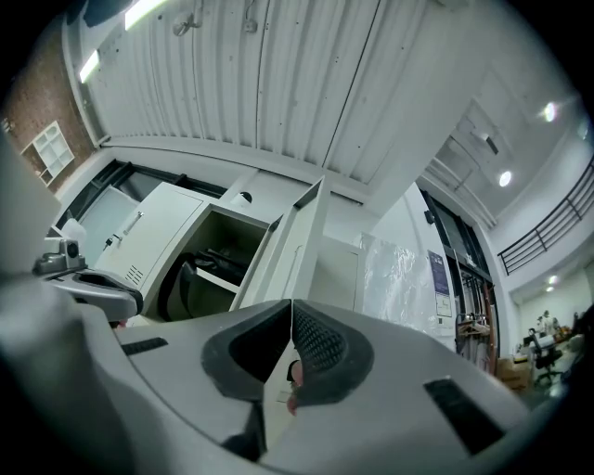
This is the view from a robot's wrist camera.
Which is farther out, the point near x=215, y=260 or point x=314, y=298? the point near x=215, y=260
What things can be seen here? A gripper, an open cabinet with dark items inside, ceiling lights, a black railing, a plastic-like sheet and a white wall shelf.
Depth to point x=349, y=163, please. 121.7 centimeters
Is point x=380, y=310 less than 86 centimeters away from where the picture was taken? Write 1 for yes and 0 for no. 1
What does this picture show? It shows a fisheye view from a gripper facing an open light-coloured cabinet in a white room with a ribbed ceiling.
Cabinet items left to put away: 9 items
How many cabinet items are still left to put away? 9 items
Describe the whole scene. A wide, round fisheye view looks out over a grey gripper with dark textured pads on its two fingers. Beyond it is a pale metal cabinet with an open door and dark items inside, under a white ribbed ceiling. On the right there is a dark-framed opening, a black railing higher up and a cluttered work area in the distance.
